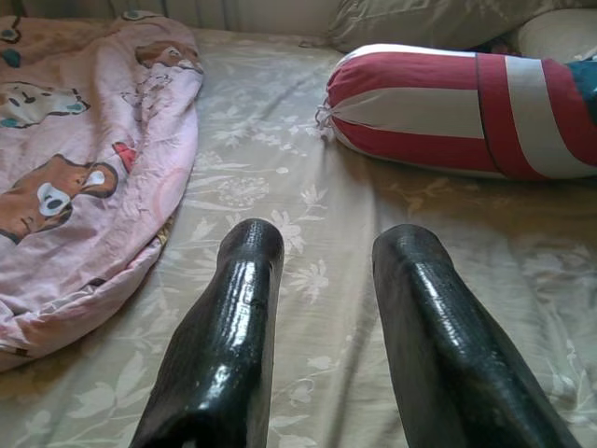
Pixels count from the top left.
Tell me the distance between the camera and the spot at pixel (139,266).
A: 18.1 inches
B: 11.4 inches
-> A
What's the camera's distance to the spot at pixel (96,245)?
A: 19.2 inches
B: 40.2 inches
-> A
Distance from the spot at pixel (140,234) to the spot at pixel (492,173)?
A: 4.1 inches
B: 12.8 inches
C: 7.2 inches
D: 22.7 inches
-> D
Report the point-to-point distance between the spot at pixel (576,336) and the spot at pixel (96,245).
A: 24.3 inches
B: 9.2 inches
C: 15.0 inches
-> A
What is the range offset of the spot at pixel (296,52) behind the spot at pixel (492,173)?
A: 10.2 inches
B: 18.1 inches
-> B
Please tell me the depth of the spot at pixel (550,384) as seen from the camera.
A: 28.0 inches
B: 9.4 inches
C: 16.2 inches
-> C
How far back from the lens is the spot at pixel (140,234)?
A: 19.1 inches
B: 41.2 inches
-> A
